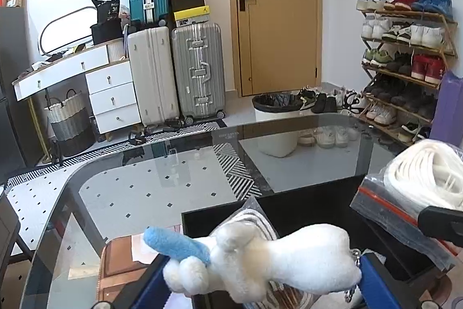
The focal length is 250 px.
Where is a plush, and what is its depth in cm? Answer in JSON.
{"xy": [233, 260], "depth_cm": 9.5}
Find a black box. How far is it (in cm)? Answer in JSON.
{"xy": [188, 1], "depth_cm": 134.7}
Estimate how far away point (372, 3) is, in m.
1.174
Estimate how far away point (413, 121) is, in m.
1.380
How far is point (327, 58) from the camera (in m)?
2.179
